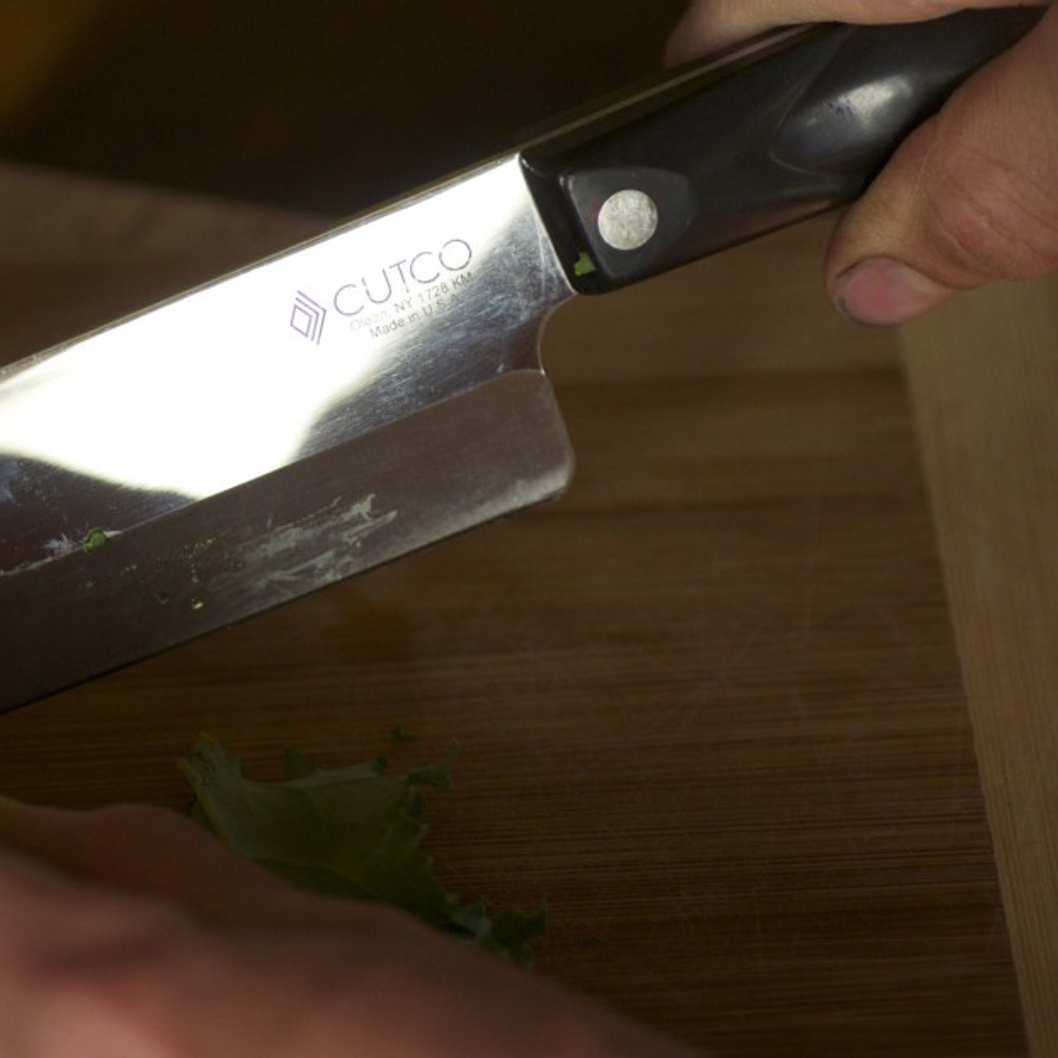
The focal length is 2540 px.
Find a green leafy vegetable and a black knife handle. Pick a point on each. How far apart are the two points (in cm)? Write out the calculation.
Green leafy vegetable: pixel (344, 839), depth ≈ 34.6 cm
Black knife handle: pixel (749, 142), depth ≈ 35.0 cm
Difference across the image ≈ 11.1 cm
Depth difference = 35.0 - 34.6 = 0.4 cm
Straight-line distance = √(difference across the image² + depth difference²) = √(11.1² + 0.4²) = 11.1 cm
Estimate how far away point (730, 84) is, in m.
0.347
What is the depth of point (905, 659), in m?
0.378
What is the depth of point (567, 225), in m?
0.353
